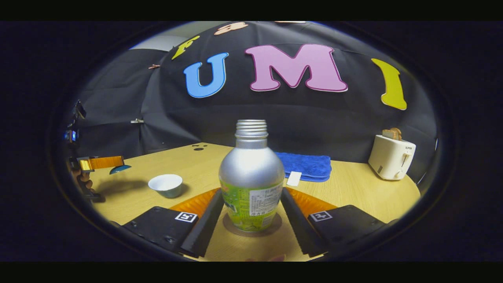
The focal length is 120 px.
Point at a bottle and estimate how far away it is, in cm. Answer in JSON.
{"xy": [252, 169], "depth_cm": 10.0}
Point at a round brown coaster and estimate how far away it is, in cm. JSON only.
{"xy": [229, 226], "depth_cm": 14.9}
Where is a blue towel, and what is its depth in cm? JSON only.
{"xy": [309, 164], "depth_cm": 34.9}
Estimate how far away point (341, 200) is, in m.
0.185
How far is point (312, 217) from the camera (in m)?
0.067
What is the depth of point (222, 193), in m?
0.122
